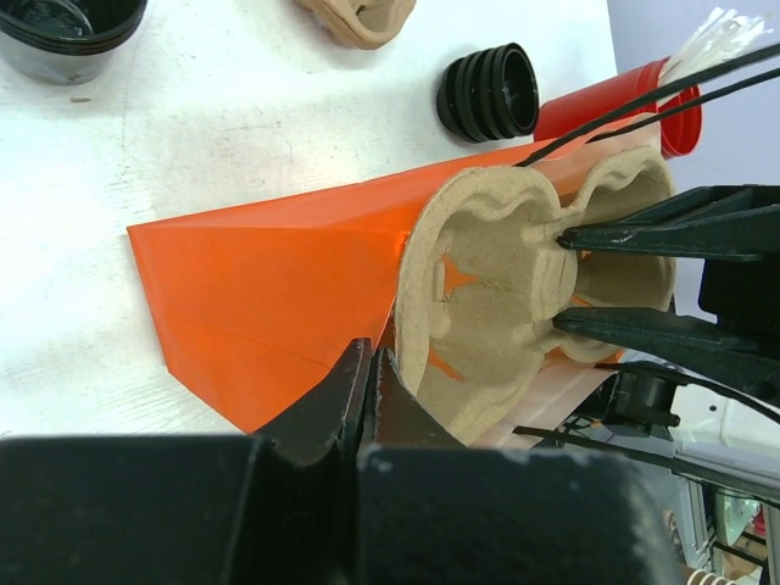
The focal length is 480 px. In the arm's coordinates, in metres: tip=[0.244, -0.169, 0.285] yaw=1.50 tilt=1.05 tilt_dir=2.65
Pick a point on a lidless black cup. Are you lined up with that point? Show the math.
Lidless black cup: at (489, 94)
Where the gripper would land if it went straight down: (312, 344)
Offset right in the image ≈ 0.258 m
Offset up in the image ≈ 0.223 m
Image right, in the arm's axes = (cos(yaw), sin(yaw)) = (cos(1.50), sin(1.50)) = (0.071, 0.997)
Image up, in the arm's axes = (-sin(yaw), cos(yaw)) = (-0.997, 0.071)
Move = offset right × image right + offset up × image up = 0.258 × (0.071, 0.997) + 0.223 × (-0.997, 0.071) = (-0.204, 0.273) m
Target = tip + move = (0.244, -0.169) + (-0.204, 0.273) = (0.040, 0.104) m
Distance to move = √((-0.204)² + 0.273²) = 0.341 m
Lined up (within 0.02 m)? 0.341 ≥ 0.02, so no
